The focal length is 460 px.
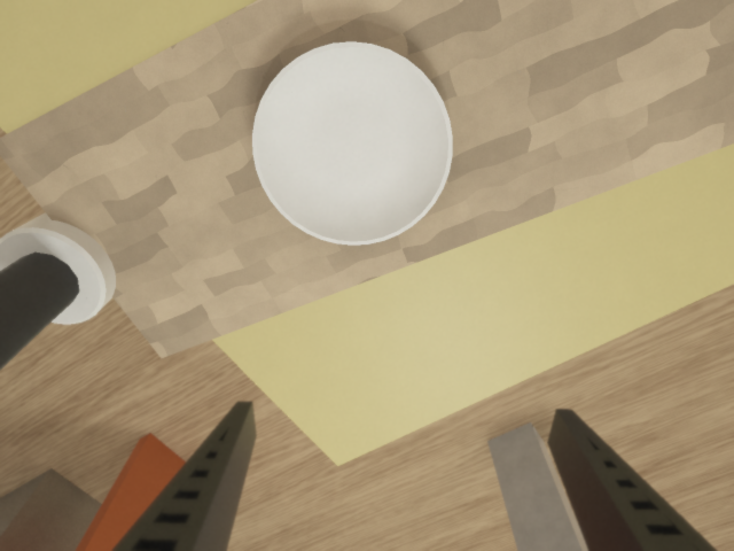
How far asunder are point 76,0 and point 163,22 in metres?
0.06

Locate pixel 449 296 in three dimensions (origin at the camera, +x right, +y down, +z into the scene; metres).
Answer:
(0.072, 0.019, 0.403)

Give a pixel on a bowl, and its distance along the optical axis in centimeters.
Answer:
(352, 144), 33.8 centimeters

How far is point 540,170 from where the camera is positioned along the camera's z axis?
1.145ft

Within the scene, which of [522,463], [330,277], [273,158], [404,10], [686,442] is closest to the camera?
[404,10]

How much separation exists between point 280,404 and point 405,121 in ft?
0.98

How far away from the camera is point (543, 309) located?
1.337 feet

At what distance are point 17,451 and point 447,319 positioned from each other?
2142 millimetres

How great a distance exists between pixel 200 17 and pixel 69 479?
2.20 meters

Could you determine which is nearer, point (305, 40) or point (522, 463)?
point (305, 40)

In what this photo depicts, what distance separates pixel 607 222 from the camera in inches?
14.51

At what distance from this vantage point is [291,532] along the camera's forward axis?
204.8 centimetres

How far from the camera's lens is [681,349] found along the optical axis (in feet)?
5.11

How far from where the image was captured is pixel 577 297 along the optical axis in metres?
0.40

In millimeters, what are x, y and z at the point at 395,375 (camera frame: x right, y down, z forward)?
(27, 97, 445)

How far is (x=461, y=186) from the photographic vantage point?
0.36 m

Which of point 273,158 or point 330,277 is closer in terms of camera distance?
point 273,158

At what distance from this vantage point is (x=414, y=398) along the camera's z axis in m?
0.46
